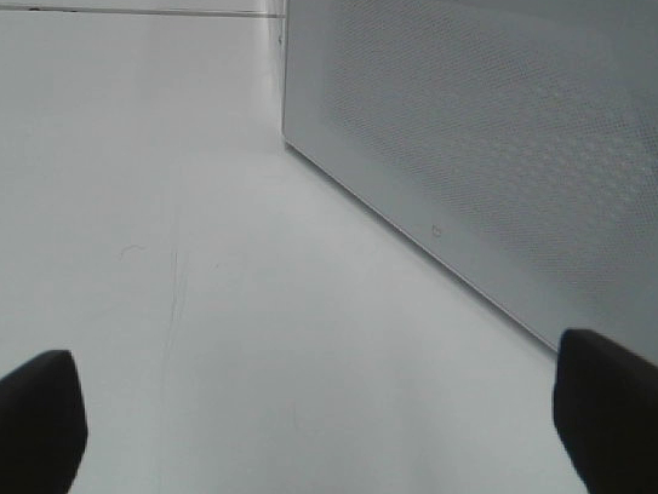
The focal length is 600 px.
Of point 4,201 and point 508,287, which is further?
point 4,201

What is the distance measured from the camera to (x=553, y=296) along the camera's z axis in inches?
15.84

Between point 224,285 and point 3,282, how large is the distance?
0.161 meters

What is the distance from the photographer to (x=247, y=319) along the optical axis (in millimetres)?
439

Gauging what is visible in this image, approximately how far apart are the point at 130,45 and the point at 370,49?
0.352 m

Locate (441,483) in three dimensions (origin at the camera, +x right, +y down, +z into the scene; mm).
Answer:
(70, 147, 377)

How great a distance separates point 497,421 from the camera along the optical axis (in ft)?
1.332

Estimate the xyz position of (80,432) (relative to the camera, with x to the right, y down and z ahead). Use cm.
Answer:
(-4.9, 3.7, 12.0)

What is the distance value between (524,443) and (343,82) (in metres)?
0.281

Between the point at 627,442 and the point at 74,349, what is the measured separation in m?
0.387

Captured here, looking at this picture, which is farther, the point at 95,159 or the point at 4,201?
the point at 95,159

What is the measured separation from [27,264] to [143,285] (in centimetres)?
9.0

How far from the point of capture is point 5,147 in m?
0.532

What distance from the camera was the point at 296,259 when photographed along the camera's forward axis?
47.8 cm

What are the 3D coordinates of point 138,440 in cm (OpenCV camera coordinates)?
(-11.9, 12.1, 37.7)

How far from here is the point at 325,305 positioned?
0.453 m

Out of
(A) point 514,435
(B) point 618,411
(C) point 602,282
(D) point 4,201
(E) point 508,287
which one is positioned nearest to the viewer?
(B) point 618,411

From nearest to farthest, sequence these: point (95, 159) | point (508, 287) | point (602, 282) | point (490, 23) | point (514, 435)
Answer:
1. point (490, 23)
2. point (602, 282)
3. point (514, 435)
4. point (508, 287)
5. point (95, 159)

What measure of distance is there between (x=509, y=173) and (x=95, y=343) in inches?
11.80

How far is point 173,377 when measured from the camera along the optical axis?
0.406 metres

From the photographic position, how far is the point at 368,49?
40.8 centimetres

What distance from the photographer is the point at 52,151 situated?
533 mm

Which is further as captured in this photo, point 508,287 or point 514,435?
point 508,287
